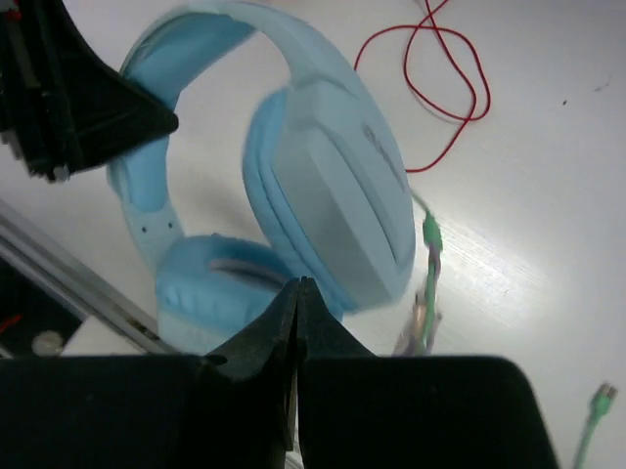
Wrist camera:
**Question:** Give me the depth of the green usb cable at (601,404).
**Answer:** 377mm

